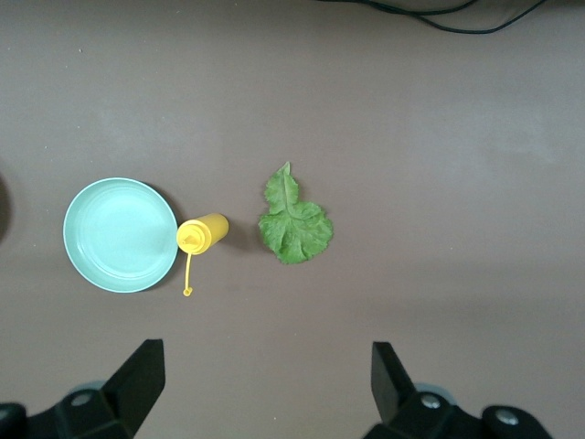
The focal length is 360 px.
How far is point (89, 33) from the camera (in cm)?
58.4
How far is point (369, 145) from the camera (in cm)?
59.5
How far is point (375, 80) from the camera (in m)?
0.582
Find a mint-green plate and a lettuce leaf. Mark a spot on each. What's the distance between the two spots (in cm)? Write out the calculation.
Mint-green plate: at (121, 224), depth ≈ 61.4 cm
Lettuce leaf: at (295, 228), depth ≈ 60.4 cm
Gap in the image plane ≈ 30.4 cm
Depth gap = 61.4 − 60.4 = 1.0 cm
Straight-line distance = √(gap in the image plane² + depth gap²) = √(30.4² + 1.0²) = 30.4 cm
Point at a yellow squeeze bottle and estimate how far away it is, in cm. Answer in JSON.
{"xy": [197, 233], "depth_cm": 46.6}
